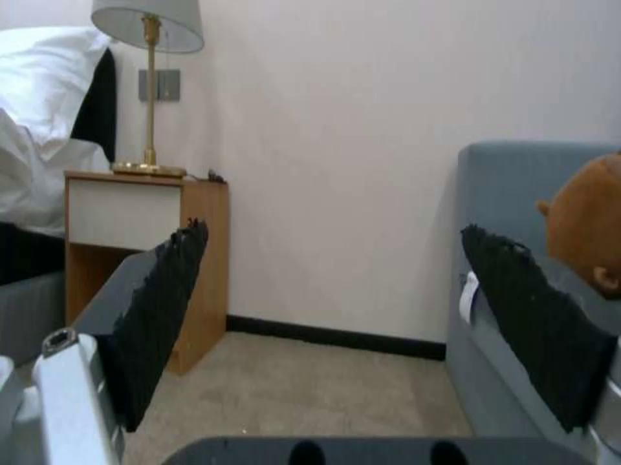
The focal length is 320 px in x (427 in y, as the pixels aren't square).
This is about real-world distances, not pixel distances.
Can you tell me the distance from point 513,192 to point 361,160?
0.488 meters

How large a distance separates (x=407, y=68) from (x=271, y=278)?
2.510 feet

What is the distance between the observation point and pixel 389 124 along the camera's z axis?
1.139 meters

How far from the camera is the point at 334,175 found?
1.178 meters

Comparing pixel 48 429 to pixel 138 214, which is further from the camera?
pixel 138 214

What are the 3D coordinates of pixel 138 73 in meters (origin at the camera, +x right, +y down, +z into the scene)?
(-0.705, -0.487, 1.272)

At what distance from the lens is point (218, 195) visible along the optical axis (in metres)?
1.125

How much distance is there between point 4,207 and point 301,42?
0.962 m

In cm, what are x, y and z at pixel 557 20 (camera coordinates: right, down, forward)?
(80.6, -52.8, 103.8)

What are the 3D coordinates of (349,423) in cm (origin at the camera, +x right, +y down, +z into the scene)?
(9.6, 36.5, 80.6)

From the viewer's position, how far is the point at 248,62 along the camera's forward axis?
1213mm

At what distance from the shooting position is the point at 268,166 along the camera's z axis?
1216 millimetres

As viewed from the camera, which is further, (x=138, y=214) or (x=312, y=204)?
(x=312, y=204)

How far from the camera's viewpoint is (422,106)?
1.118m

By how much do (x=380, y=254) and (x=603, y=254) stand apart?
0.642m

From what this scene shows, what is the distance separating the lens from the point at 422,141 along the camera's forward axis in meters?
1.122

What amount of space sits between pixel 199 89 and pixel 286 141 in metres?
0.388

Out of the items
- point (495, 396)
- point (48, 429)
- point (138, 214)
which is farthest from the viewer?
point (138, 214)

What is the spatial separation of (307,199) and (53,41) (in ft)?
3.278

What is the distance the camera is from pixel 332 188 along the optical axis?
1.180 meters

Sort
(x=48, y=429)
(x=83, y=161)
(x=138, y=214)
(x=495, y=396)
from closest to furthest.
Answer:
(x=48, y=429) < (x=495, y=396) < (x=138, y=214) < (x=83, y=161)

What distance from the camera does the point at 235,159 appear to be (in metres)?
1.235

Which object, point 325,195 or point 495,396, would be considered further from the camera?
point 325,195
